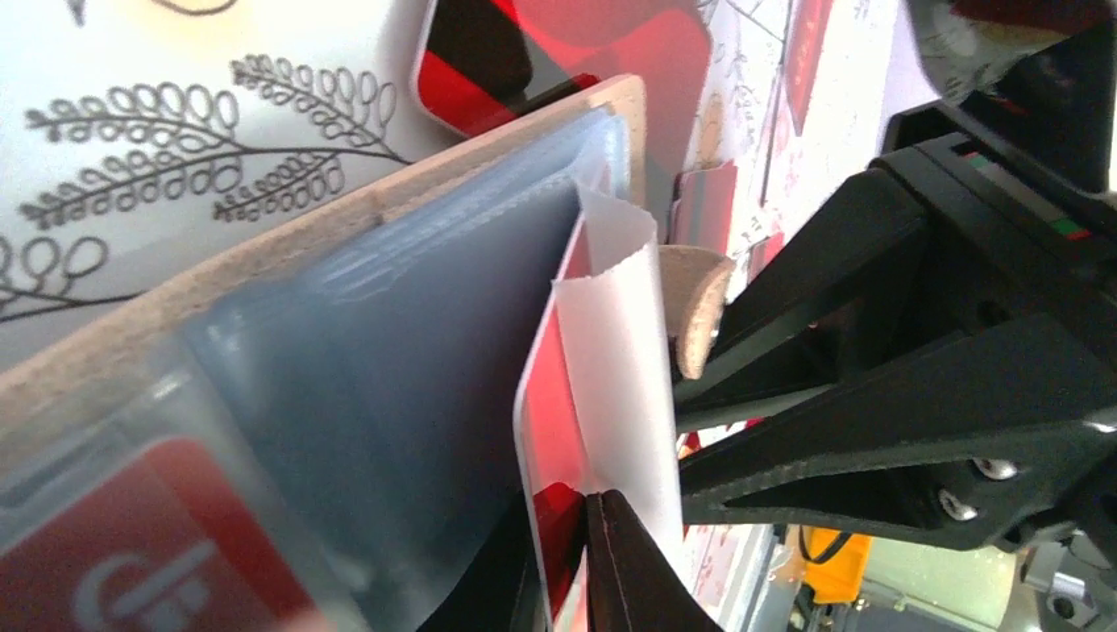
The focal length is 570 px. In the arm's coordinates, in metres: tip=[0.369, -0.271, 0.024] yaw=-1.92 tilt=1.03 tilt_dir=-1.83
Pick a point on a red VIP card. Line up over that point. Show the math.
Red VIP card: pixel (153, 560)
Going straight down, the gripper lands at: (531, 503)
Error right in the image ≈ -0.053 m
Error up in the image ≈ 0.032 m, after correcting for the viewing angle (in raw pixels, the point is below the landing spot)
Image right, in the arm's axes = (cos(yaw), sin(yaw)) = (cos(-1.92), sin(-1.92)) = (-0.342, -0.940)
Image up, in the arm's axes = (-sin(yaw), cos(yaw)) = (0.940, -0.342)
Move = error right × image right + error up × image up = -0.053 × (-0.342, -0.940) + 0.032 × (0.940, -0.342) = (0.048, 0.039) m
Target = tip + move = (0.369, -0.271) + (0.048, 0.039) = (0.417, -0.232) m
Distance to move = √(0.048² + 0.039²) = 0.062 m
Lined up before the move (within 0.02 m)? 0.062 ≥ 0.02, so no
